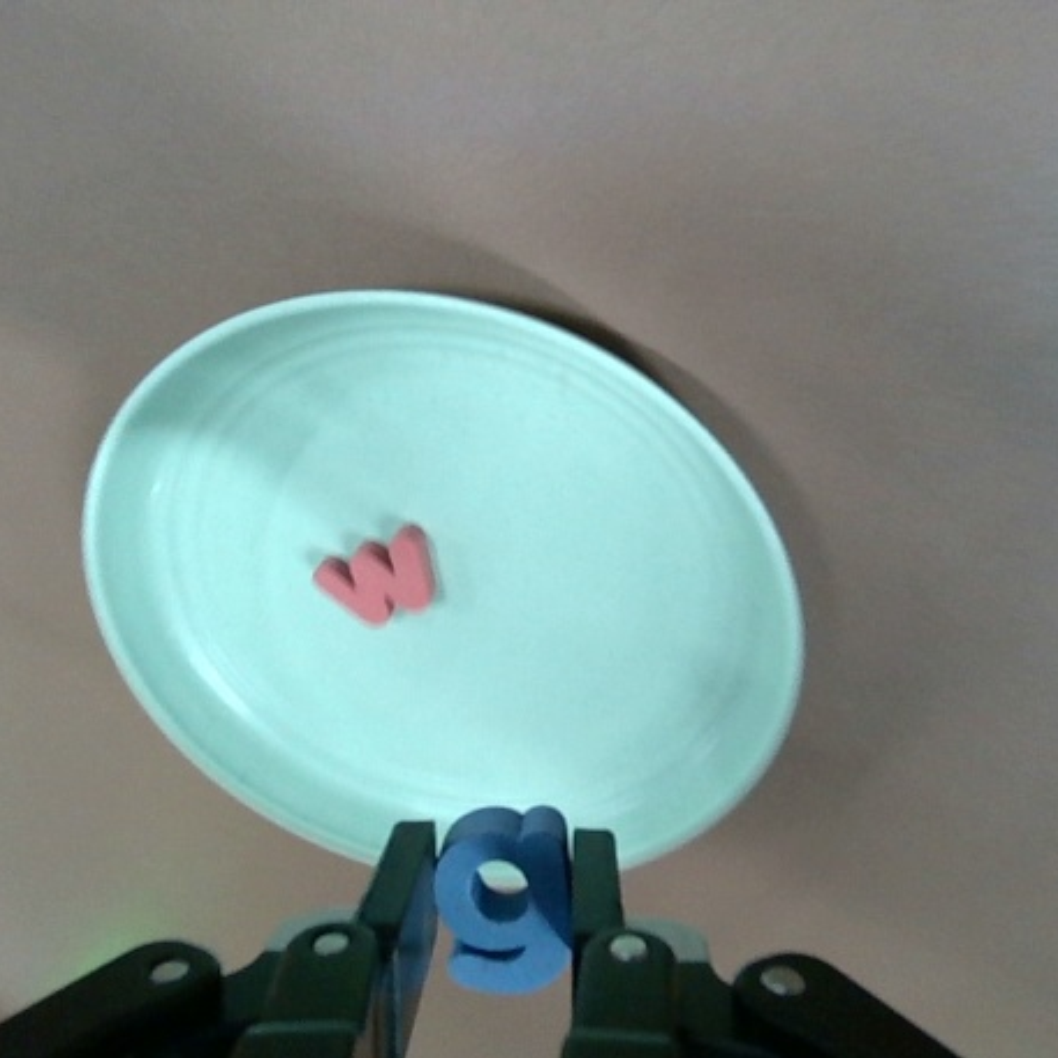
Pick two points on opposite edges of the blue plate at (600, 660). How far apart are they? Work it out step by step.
True size ≈ 19.1 cm
Edges: (85, 570), (791, 582)
Size in the image = sqrt((791 - 85)^2 + (582 - 570)^2) = 706 px
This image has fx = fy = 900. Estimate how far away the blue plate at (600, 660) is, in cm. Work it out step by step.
Depth = focal length * true size / size in the image = 900 * 19.1 / 706 = 24.3 cm
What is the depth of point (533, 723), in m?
0.288
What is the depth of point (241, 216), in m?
0.217
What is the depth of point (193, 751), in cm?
28.4
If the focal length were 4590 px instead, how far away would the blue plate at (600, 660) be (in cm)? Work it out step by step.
Depth = focal length * true size / size in the image = 4590 * 19.1 / 706 = 124.2 cm
